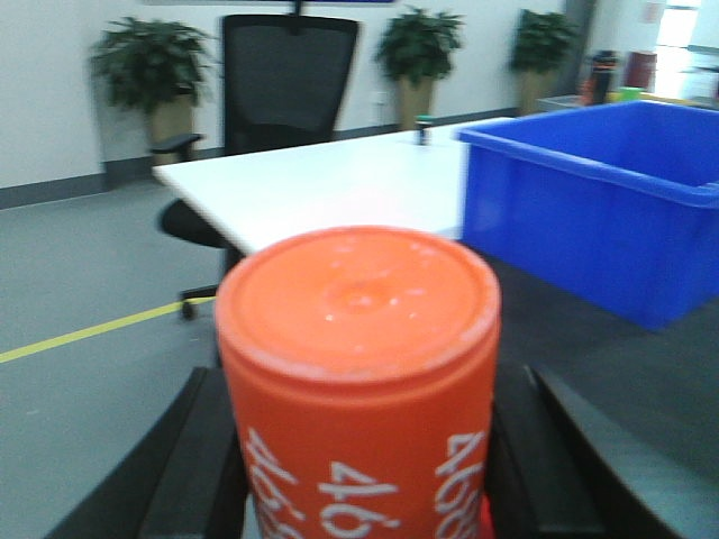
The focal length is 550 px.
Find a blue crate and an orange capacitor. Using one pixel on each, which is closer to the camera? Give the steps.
Blue crate: pixel (583, 213), depth ≈ 64.3 cm
Orange capacitor: pixel (357, 382), depth ≈ 7.1 cm
Comparison: 7.1 < 64.3
Answer: orange capacitor
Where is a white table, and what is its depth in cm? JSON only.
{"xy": [327, 185], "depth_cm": 144.0}
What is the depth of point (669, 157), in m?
0.933
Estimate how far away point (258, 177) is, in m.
1.499
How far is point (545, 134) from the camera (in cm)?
83.3
